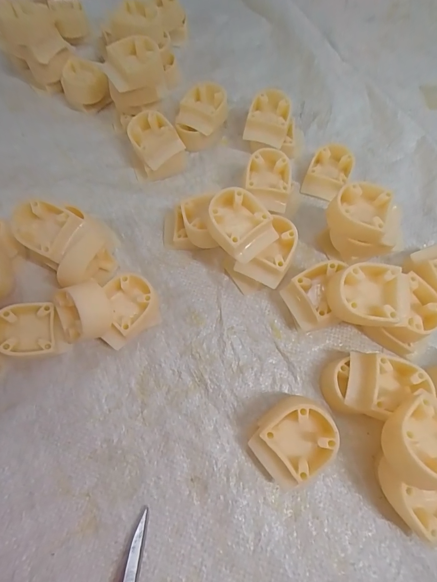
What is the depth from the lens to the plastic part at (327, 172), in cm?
33.6
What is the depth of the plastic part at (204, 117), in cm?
35.9
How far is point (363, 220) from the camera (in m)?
0.262
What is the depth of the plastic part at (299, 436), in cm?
23.4
